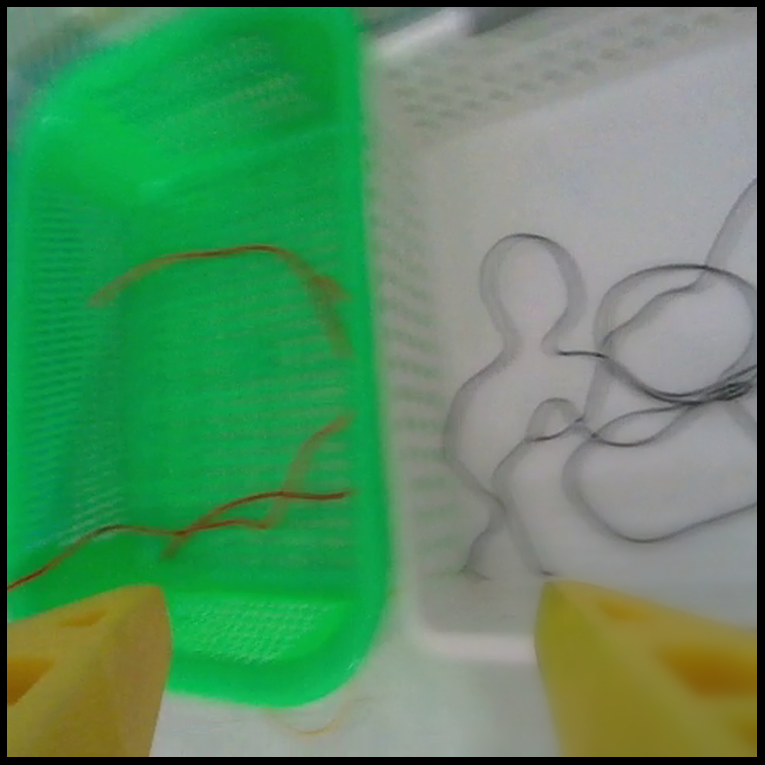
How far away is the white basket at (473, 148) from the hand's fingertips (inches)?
13.2

